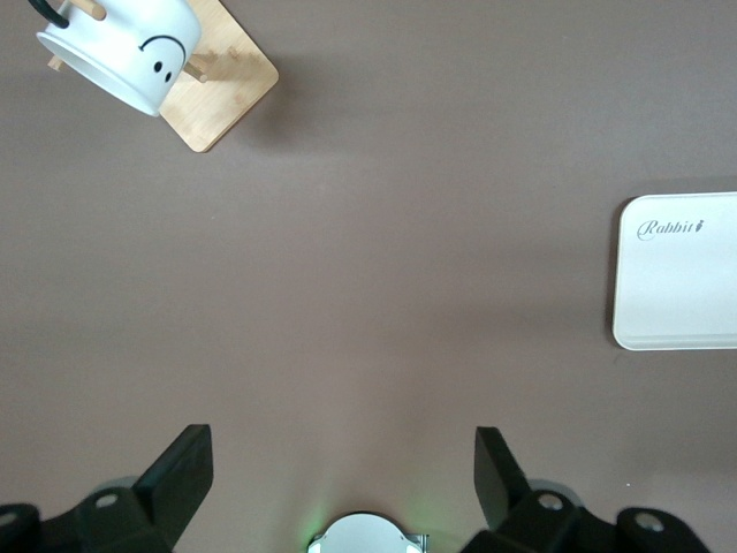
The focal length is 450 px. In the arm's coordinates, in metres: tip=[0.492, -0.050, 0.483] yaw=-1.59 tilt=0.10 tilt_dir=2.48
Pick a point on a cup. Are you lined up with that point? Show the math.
Cup: at (134, 52)
Where the gripper would land: (385, 268)
Offset right in the picture ≈ -0.178 m
Offset up in the picture ≈ 0.209 m
Picture right, in the arm's axes = (cos(yaw), sin(yaw)) = (cos(-1.59), sin(-1.59)) = (-0.019, -1.000)
Picture up, in the arm's axes = (-sin(yaw), cos(yaw)) = (1.000, -0.019)
Move = offset right × picture right + offset up × picture up = -0.178 × (-0.019, -1.000) + 0.209 × (1.000, -0.019) = (0.212, 0.174) m
Target = tip + move = (0.492, -0.050) + (0.212, 0.174) = (0.704, 0.124) m
Length of the move = √(0.212² + 0.174²) = 0.274 m
Lined up (within 0.02 m)? 0.274 ≥ 0.02, so no
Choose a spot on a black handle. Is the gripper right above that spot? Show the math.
Black handle: at (58, 22)
Where the gripper would land: (385, 268)
Offset right in the picture ≈ -0.221 m
Offset up in the picture ≈ 0.224 m
Picture right, in the arm's axes = (cos(yaw), sin(yaw)) = (cos(-1.59), sin(-1.59)) = (-0.019, -1.000)
Picture up, in the arm's axes = (-sin(yaw), cos(yaw)) = (1.000, -0.019)
Move = offset right × picture right + offset up × picture up = -0.221 × (-0.019, -1.000) + 0.224 × (1.000, -0.019) = (0.228, 0.217) m
Target = tip + move = (0.492, -0.050) + (0.228, 0.217) = (0.720, 0.167) m
Length of the move = √(0.228² + 0.217²) = 0.315 m
Lined up (within 0.02 m)? 0.315 ≥ 0.02, so no
